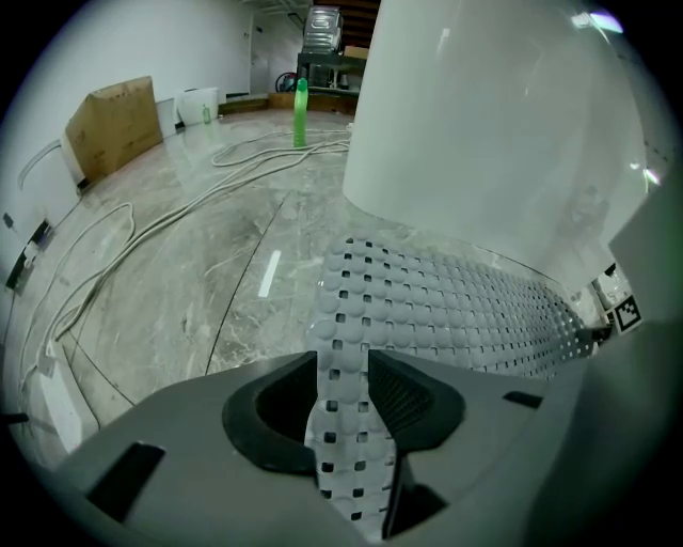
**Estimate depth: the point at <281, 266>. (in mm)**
193

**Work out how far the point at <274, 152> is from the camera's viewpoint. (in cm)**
42.9

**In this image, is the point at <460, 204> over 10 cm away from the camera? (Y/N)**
Y.

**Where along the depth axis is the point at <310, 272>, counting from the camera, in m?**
0.195

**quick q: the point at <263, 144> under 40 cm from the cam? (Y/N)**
N.

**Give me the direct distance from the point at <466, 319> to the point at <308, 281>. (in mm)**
220

